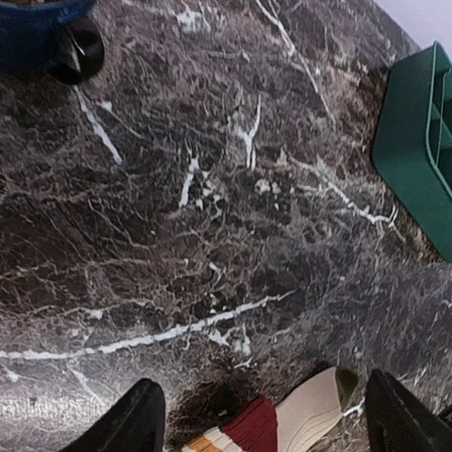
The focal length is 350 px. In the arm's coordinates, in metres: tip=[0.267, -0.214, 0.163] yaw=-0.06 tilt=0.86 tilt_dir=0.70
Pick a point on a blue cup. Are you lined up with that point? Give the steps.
Blue cup: pixel (42, 35)
Going straight down, the gripper lands at: (113, 316)
Error right in the picture ≈ -0.066 m
Error up in the picture ≈ 0.149 m
Picture right, in the arm's axes = (cos(yaw), sin(yaw)) = (cos(-0.06), sin(-0.06)) = (0.998, -0.060)
Picture up, in the arm's axes = (-sin(yaw), cos(yaw)) = (0.060, 0.998)
Move = error right × picture right + error up × picture up = -0.066 × (0.998, -0.060) + 0.149 × (0.060, 0.998) = (-0.057, 0.153) m
Target = tip + move = (0.267, -0.214) + (-0.057, 0.153) = (0.210, -0.061) m
Length of the move = √((-0.057)² + 0.153²) = 0.163 m
Lined up (within 0.02 m)? 0.163 ≥ 0.02, so no
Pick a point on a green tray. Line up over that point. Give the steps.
Green tray: pixel (422, 88)
Going straight down, the gripper lands at: (113, 316)
Error right in the picture ≈ 0.318 m
Error up in the picture ≈ 0.233 m
Picture right, in the arm's axes = (cos(yaw), sin(yaw)) = (cos(-0.06), sin(-0.06)) = (0.998, -0.060)
Picture up, in the arm's axes = (-sin(yaw), cos(yaw)) = (0.060, 0.998)
Move = error right × picture right + error up × picture up = 0.318 × (0.998, -0.060) + 0.233 × (0.060, 0.998) = (0.331, 0.213) m
Target = tip + move = (0.267, -0.214) + (0.331, 0.213) = (0.598, -0.001) m
Length of the move = √(0.331² + 0.213²) = 0.394 m
Lined up to begin with (within 0.02 m)? 0.394 ≥ 0.02, so no
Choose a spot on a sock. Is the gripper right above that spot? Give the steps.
Sock: pixel (312, 411)
Going straight down, the gripper lands at: (113, 316)
Error right in the picture ≈ 0.184 m
Error up in the picture ≈ -0.118 m
Picture right, in the arm's axes = (cos(yaw), sin(yaw)) = (cos(-0.06), sin(-0.06)) = (0.998, -0.060)
Picture up, in the arm's axes = (-sin(yaw), cos(yaw)) = (0.060, 0.998)
Move = error right × picture right + error up × picture up = 0.184 × (0.998, -0.060) + (-0.118) × (0.060, 0.998) = (0.177, -0.129) m
Target = tip + move = (0.267, -0.214) + (0.177, -0.129) = (0.444, -0.343) m
Length of the move = √(0.177² + (-0.129)²) = 0.219 m
Lined up (within 0.02 m)? 0.219 ≥ 0.02, so no
